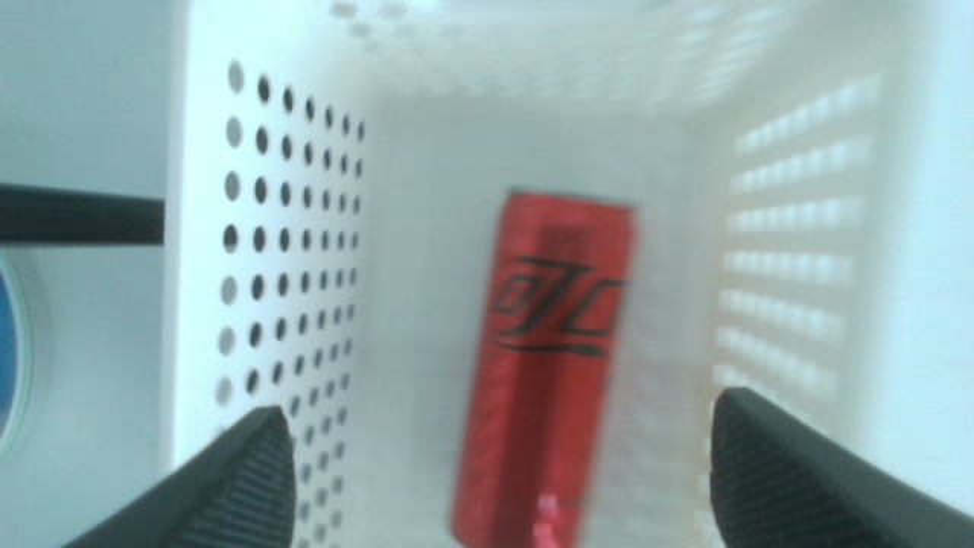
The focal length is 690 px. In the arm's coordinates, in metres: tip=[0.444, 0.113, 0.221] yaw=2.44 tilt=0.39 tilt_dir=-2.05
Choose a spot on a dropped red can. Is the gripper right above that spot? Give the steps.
Dropped red can: pixel (551, 387)
Going straight down, the gripper lands at: (532, 375)
Gap right in the image ≈ 0.006 m
Gap up in the image ≈ -0.004 m
Image right, in the arm's axes = (cos(yaw), sin(yaw)) = (cos(2.44), sin(2.44)) = (-0.764, 0.645)
Image up, in the arm's axes = (-sin(yaw), cos(yaw)) = (-0.645, -0.764)
Move = gap right × image right + gap up × image up = 0.006 × (-0.764, 0.645) + (-0.004) × (-0.645, -0.764) = (-0.002, 0.007) m
Target = tip + move = (0.444, 0.113) + (-0.002, 0.007) = (0.442, 0.120) m
Distance to move = √((-0.002)² + 0.007²) = 0.007 m
Lined up (within 0.02 m)? 0.007 < 0.02, so yes
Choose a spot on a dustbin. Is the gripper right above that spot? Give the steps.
Dustbin: pixel (261, 306)
Going straight down, the gripper lands at: (532, 375)
Gap right in the image ≈ -0.080 m
Gap up in the image ≈ 0.025 m
Image right, in the arm's axes = (cos(yaw), sin(yaw)) = (cos(2.44), sin(2.44)) = (-0.764, 0.645)
Image up, in the arm's axes = (-sin(yaw), cos(yaw)) = (-0.645, -0.764)
Move = gap right × image right + gap up × image up = -0.080 × (-0.764, 0.645) + 0.025 × (-0.645, -0.764) = (0.045, -0.071) m
Target = tip + move = (0.444, 0.113) + (0.045, -0.071) = (0.489, 0.042) m
Distance to move = √(0.045² + (-0.071)²) = 0.084 m
Lined up (within 0.02 m)? 0.084 ≥ 0.02, so no
